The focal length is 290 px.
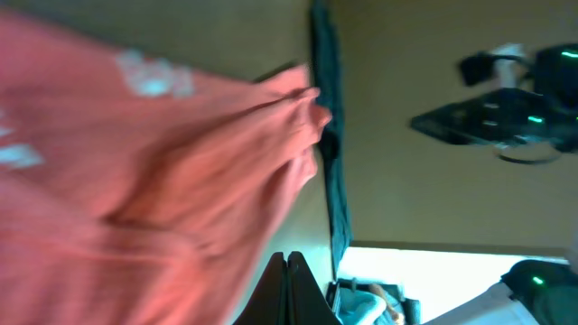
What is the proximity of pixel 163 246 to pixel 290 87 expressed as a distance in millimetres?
323

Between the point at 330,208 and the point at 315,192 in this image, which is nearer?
the point at 315,192

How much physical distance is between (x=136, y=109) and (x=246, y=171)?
116mm

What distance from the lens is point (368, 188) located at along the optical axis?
927 millimetres

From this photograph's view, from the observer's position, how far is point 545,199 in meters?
0.812

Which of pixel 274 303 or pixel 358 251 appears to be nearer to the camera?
pixel 274 303

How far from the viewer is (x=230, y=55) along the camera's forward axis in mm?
284

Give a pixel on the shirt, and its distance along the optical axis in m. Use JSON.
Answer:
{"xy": [136, 181], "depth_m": 0.148}

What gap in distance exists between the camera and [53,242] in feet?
0.353

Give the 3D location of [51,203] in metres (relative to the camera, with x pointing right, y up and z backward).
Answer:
(-0.092, -0.016, -0.112)

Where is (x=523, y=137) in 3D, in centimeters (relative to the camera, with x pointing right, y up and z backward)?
(31.4, 3.4, -38.9)

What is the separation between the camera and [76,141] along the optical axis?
0.412ft

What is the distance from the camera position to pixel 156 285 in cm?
14.4

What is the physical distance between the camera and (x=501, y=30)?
76.2cm

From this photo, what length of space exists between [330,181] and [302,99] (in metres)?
0.304

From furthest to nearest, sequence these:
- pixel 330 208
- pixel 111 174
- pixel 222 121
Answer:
pixel 330 208, pixel 222 121, pixel 111 174

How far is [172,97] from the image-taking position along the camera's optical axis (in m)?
0.182
